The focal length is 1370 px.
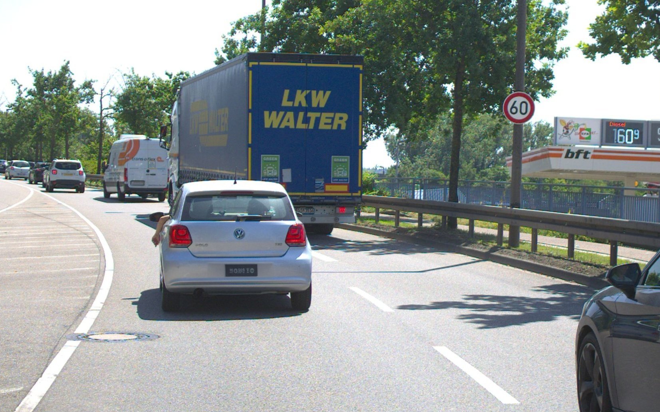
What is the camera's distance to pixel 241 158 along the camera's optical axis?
105 feet

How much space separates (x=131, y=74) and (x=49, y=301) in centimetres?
6304

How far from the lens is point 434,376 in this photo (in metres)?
10.6

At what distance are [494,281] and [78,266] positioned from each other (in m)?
6.65

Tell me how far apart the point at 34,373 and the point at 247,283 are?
4.01 metres

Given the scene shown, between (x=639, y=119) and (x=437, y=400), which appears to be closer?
(x=437, y=400)

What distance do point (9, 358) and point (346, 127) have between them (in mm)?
18476

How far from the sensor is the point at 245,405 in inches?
367

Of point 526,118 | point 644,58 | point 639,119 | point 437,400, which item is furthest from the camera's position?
point 639,119

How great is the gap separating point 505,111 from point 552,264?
988cm

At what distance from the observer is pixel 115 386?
10044mm

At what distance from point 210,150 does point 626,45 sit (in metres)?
19.9

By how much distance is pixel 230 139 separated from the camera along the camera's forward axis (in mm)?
33804

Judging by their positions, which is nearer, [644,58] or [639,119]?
[644,58]

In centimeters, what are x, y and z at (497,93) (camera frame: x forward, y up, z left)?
(3036, 248, -370)

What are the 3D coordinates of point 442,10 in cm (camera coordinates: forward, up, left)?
(3094, 438, -253)

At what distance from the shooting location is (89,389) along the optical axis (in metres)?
9.91

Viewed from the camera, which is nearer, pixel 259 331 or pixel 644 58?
pixel 259 331

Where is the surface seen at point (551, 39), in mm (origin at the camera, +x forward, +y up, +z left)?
(30272, 3656, -4885)

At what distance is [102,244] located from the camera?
27175 millimetres

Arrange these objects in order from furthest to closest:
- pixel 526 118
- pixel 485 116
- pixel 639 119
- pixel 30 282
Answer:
pixel 639 119, pixel 485 116, pixel 526 118, pixel 30 282

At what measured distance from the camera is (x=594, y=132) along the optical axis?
50133mm

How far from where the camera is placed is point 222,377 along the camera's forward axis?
34.3ft
